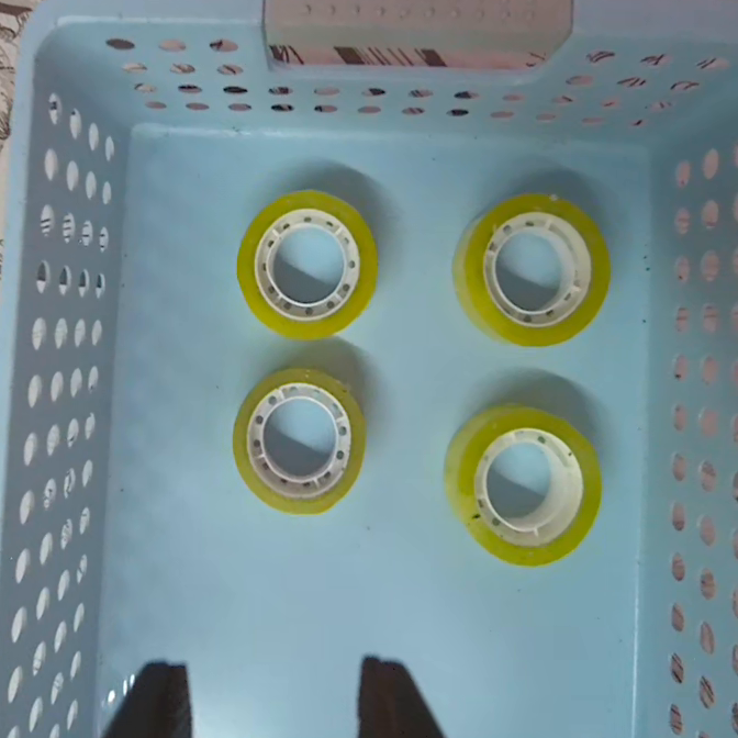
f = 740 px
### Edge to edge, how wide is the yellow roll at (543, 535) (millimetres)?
52

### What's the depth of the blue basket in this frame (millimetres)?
260

